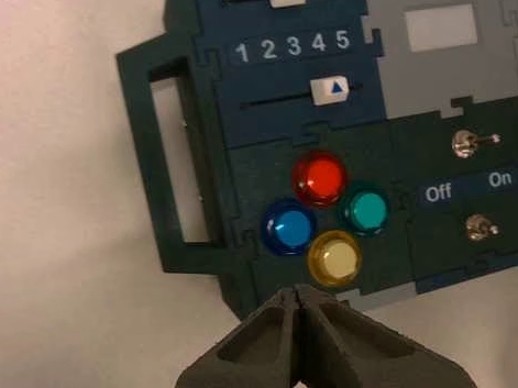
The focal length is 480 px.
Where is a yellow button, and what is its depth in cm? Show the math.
Location: (334, 259)
Edges: (334, 230), (334, 288)
Span in the image = 288 − 230 = 58 px
Real span ≈ 3.4 cm
Depth = focal length × real span / span in the image = 480 × 3.4 / 58 = 28.1 cm
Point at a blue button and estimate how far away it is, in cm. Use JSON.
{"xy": [288, 228], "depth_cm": 26.1}
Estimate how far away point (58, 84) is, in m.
0.314
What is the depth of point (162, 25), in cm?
32.9
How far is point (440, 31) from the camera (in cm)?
28.9
